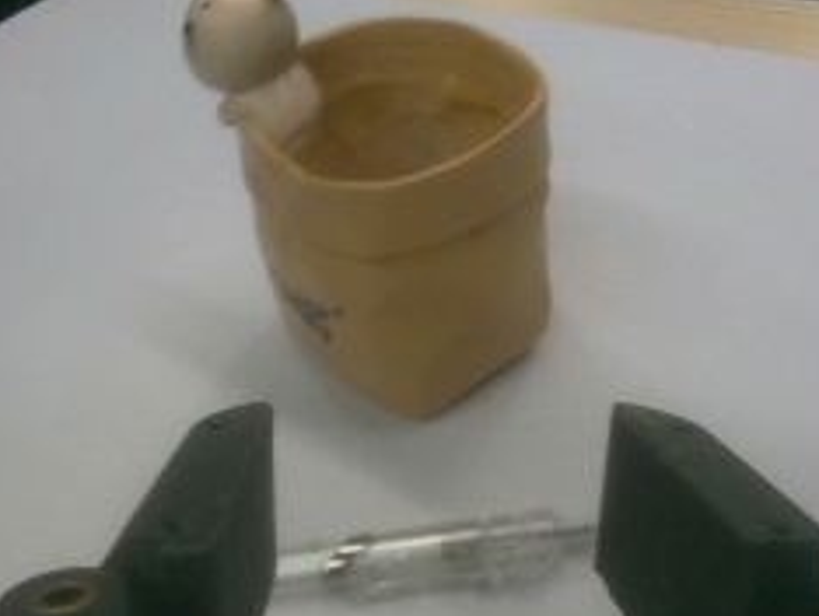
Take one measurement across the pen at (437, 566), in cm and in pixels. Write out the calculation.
True size ≈ 1.4 cm
Endpoints: (433, 531), (441, 590)
Size in the image = √((441 − 433)² + (590 − 531)²) = 60 px
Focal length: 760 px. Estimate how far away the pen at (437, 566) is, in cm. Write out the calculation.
Depth = focal length × true size / size in the image = 760 × 1.4 / 60 = 17.7 cm
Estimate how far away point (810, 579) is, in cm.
6.9
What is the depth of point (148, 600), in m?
0.070
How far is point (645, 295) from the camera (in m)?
0.230
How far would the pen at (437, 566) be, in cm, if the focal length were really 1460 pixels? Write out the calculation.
Depth = focal length × true size / size in the image = 1460 × 1.4 / 60 = 34.1 cm
